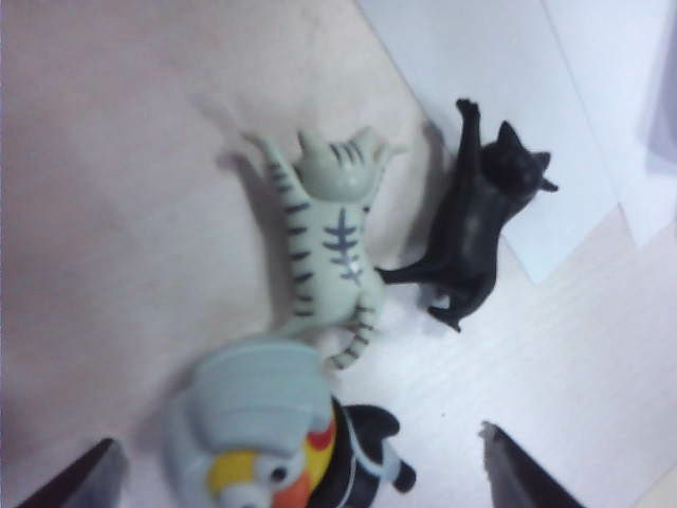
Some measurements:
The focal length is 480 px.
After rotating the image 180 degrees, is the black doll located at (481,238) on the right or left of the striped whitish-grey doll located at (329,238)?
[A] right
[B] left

B

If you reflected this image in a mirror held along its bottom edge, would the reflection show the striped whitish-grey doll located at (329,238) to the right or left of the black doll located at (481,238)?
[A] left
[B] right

A

